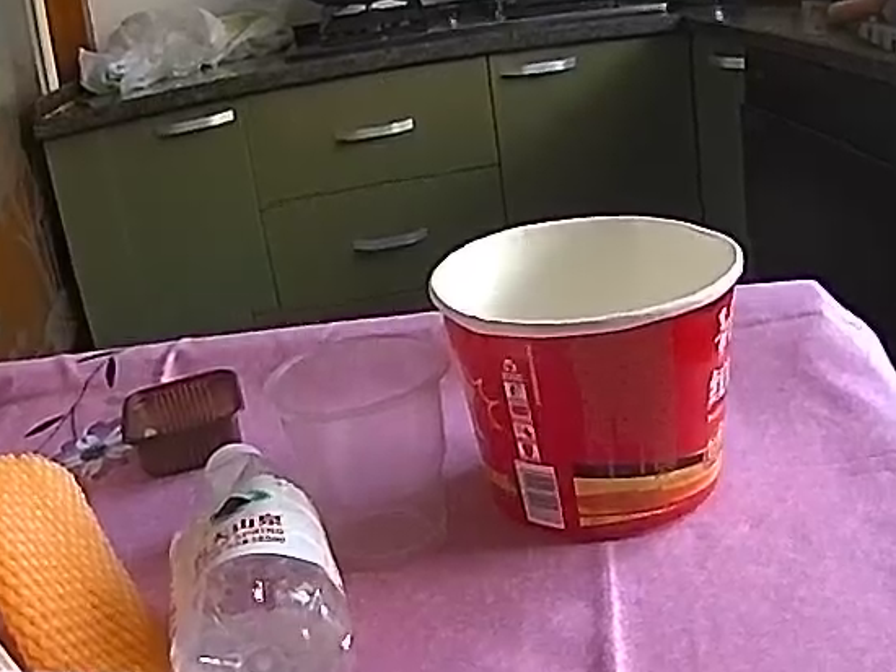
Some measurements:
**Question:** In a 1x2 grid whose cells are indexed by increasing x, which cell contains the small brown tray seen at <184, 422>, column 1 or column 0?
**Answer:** column 0

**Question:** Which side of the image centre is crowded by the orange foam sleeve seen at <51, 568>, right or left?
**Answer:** left

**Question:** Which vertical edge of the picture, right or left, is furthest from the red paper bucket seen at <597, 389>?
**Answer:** left

